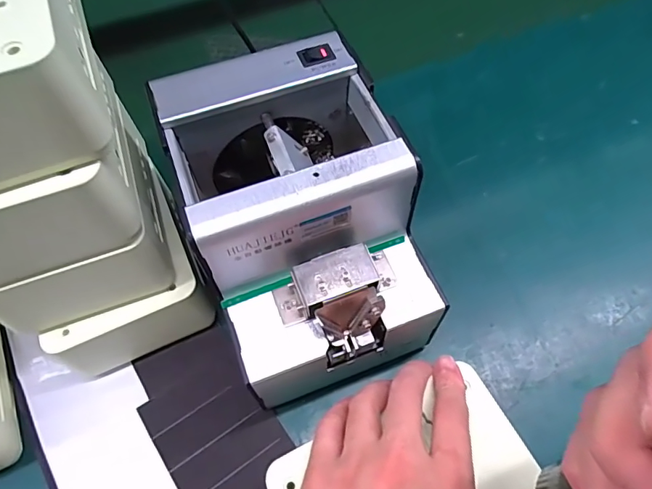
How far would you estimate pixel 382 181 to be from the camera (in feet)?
0.823

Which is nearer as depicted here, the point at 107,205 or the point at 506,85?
the point at 107,205

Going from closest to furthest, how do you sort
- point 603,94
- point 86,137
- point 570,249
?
point 86,137 → point 570,249 → point 603,94

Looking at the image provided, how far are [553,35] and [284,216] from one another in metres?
0.439

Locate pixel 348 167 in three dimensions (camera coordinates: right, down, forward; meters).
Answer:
(0.012, -0.040, 0.249)

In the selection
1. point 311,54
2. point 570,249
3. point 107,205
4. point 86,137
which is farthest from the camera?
point 570,249

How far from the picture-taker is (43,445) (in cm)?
31.3

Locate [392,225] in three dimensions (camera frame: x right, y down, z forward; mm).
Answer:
(43, -12, 303)

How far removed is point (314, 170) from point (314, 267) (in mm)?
56

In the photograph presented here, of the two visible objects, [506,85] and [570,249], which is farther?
[506,85]

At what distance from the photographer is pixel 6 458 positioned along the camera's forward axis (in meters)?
0.303

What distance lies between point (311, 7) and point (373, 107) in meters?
0.354

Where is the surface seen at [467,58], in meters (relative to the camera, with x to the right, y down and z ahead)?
(0.152, -0.200, 0.508)

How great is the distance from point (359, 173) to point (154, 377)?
8.28 inches

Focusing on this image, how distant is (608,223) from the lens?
396 millimetres

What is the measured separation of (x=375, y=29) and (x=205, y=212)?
406 mm

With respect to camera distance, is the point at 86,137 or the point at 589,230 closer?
the point at 86,137

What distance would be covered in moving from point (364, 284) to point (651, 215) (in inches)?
11.48

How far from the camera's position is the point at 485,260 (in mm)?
382

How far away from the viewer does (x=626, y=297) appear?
0.365 meters

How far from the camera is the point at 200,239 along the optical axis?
23.3 cm

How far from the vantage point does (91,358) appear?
32.0 centimetres

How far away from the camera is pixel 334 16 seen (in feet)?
1.834
